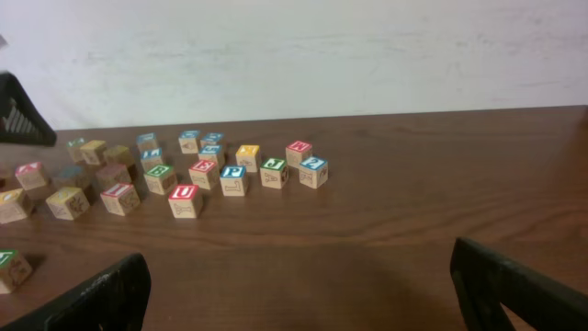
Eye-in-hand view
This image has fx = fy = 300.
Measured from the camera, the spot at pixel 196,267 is 308 millimetres away.
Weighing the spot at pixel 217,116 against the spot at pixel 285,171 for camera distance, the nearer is the spot at pixel 285,171.
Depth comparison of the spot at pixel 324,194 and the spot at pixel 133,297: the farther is the spot at pixel 324,194.
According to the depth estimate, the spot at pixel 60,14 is 533 millimetres from the camera.
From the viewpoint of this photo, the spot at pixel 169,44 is 554 millimetres away.
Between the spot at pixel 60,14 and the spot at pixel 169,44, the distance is 196 millimetres.
